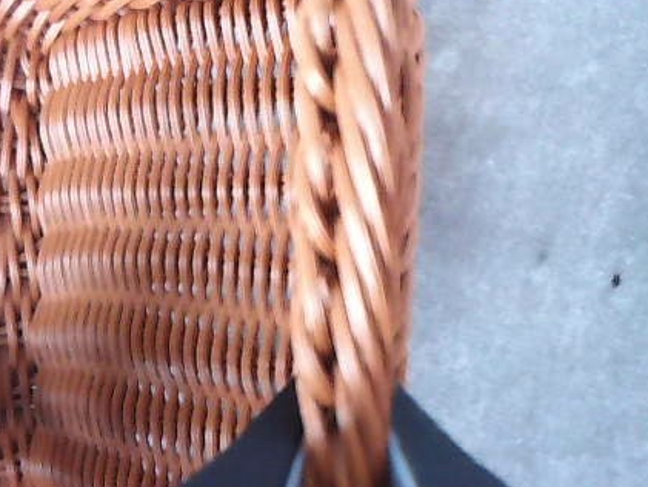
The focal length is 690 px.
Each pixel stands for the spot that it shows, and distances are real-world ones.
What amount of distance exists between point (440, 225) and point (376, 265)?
163 mm

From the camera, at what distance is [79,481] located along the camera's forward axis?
21.0 cm

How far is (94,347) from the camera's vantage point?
20.9 cm

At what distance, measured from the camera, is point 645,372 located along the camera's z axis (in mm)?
208

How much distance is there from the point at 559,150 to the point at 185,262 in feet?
0.43

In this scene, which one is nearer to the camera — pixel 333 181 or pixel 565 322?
pixel 333 181

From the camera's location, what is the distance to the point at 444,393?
24.2cm

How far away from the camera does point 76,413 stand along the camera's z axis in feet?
0.70

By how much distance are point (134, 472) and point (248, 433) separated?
4.27 inches

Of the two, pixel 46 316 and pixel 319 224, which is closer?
pixel 319 224

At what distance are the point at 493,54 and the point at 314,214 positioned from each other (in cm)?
18.0

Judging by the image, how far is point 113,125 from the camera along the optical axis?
21.5 centimetres

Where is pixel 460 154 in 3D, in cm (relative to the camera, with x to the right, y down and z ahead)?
(5.0, -3.2, 25.1)

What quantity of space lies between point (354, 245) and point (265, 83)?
0.10 m

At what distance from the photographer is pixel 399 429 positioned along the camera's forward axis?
3.96 inches

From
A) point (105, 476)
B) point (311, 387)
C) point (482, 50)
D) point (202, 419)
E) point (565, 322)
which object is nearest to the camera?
point (311, 387)

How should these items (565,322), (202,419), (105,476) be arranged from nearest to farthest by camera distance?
(202,419)
(105,476)
(565,322)

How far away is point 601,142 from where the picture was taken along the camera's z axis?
225mm

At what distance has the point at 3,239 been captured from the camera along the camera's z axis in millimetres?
232

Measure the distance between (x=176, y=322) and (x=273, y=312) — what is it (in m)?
0.03

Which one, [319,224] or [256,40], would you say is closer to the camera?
[319,224]

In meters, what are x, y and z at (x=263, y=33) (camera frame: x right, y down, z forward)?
(-0.015, -0.054, 0.180)

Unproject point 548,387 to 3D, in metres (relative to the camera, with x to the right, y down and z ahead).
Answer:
(0.073, 0.047, 0.223)
